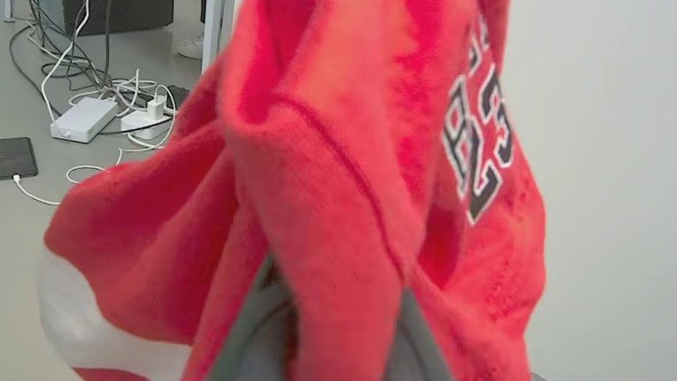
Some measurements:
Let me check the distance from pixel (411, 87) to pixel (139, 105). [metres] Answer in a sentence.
Measured in 3D, the distance from pixel (411, 87) to pixel (139, 105) is 1.37 metres.
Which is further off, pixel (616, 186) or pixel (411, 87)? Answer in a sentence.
In terms of distance to the camera, between pixel (616, 186) and pixel (411, 87) the larger belongs to pixel (616, 186).
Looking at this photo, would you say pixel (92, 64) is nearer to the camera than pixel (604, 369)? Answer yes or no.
no
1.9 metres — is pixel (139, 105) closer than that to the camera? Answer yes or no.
yes
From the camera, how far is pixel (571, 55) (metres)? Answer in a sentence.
By my estimate, pixel (571, 55) is 0.54 metres from the camera.
